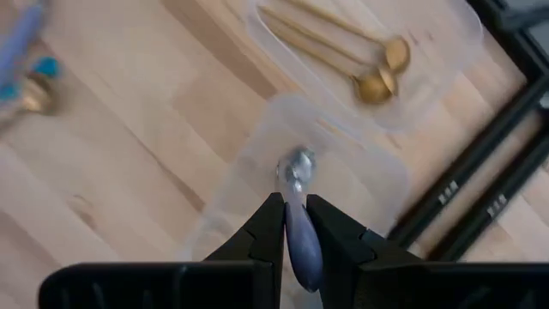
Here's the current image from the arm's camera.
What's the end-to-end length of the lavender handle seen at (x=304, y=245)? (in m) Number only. 0.033
